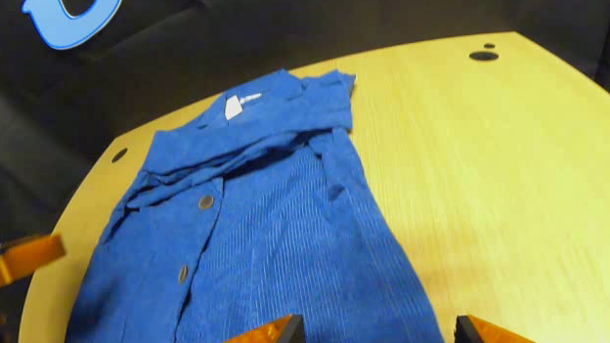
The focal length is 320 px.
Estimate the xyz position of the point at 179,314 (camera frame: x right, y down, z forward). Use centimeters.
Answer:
(-12.5, 14.4, 24.8)

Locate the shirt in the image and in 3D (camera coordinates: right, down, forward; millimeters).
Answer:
(271, 249), at (-33, 81, 282)

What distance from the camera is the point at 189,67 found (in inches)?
26.42

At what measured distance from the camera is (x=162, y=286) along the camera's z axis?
284mm

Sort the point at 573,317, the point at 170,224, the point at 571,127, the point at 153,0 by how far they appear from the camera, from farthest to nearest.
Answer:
the point at 153,0
the point at 170,224
the point at 571,127
the point at 573,317

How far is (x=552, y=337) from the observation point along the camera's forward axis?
0.420ft

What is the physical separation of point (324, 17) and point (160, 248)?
552 millimetres

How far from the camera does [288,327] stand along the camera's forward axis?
0.414 ft

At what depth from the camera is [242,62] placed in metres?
0.67

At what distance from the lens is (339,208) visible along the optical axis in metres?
0.29

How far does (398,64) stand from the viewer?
1.748 ft

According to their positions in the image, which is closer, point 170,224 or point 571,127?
point 571,127

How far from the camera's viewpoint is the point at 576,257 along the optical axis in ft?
0.53

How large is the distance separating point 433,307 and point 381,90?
1.247ft

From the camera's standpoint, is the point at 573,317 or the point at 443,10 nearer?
the point at 573,317

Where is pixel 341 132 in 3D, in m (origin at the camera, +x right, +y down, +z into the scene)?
(0.043, -0.054, 0.373)

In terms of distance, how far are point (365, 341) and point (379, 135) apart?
0.27m

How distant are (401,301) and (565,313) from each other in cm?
12.3
